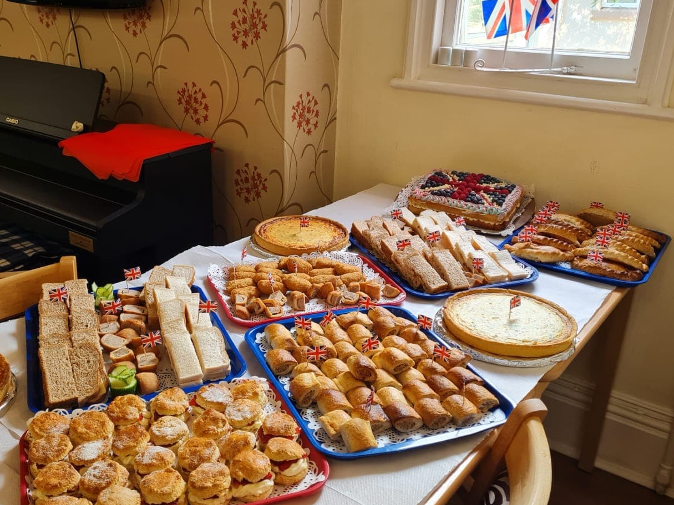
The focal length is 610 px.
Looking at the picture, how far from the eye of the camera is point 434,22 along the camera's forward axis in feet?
6.96

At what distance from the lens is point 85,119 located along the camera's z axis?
7.86 ft

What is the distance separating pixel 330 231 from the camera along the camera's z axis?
1791mm

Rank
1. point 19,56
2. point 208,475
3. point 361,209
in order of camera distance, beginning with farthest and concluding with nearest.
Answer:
point 19,56 → point 361,209 → point 208,475

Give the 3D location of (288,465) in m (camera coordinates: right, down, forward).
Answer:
(-0.07, 0.31, 0.88)

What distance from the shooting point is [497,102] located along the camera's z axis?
2068 mm

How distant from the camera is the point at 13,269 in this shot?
225 cm

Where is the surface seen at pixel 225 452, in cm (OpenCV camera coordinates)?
(-17, 30, 89)

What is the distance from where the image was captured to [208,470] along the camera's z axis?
0.84 m

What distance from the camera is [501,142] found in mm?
2104

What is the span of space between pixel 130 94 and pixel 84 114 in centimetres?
35

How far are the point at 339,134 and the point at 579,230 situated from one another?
3.43 ft

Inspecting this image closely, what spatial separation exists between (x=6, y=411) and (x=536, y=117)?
5.65ft

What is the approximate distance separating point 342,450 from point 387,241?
0.79 metres

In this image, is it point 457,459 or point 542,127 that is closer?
point 457,459

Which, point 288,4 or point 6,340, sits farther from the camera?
point 288,4

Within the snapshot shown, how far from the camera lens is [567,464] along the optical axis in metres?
2.20

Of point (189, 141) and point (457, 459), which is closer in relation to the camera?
point (457, 459)

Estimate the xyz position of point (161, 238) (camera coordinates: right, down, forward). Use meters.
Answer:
(-0.66, -0.05, 2.25)

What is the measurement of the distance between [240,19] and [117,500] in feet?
6.13

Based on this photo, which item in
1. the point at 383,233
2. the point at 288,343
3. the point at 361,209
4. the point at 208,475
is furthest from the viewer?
the point at 361,209

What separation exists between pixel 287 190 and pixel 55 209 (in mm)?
864

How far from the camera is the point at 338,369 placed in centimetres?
113
